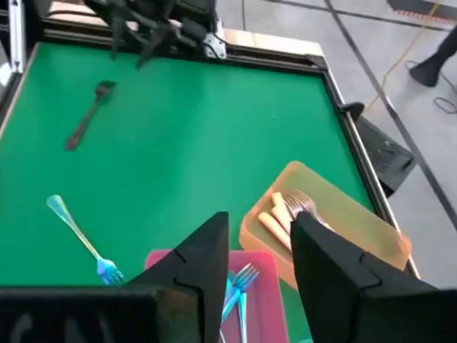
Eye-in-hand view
[request] To narrow the gap to the pink tray at <269, 293>, which vertical direction should the gripper move in the picture?
[a] up
[b] down
[reply] b
[request] Is the shiny blue-teal fork at <109, 272> positioned on the right or on the left of the pink tray at <269, 293>, as seen in the image?
[a] right
[b] left
[reply] b
[request] Hey, if I nudge the gripper 0.16 m forward, are the fingertips going to end up past the pink tray at <269, 293>?
[a] Yes
[b] No
[reply] b
[request] The gripper should line up with the shiny blue-teal fork at <109, 272>. Does that mean moving down or up in the image?
[a] down
[b] up
[reply] a
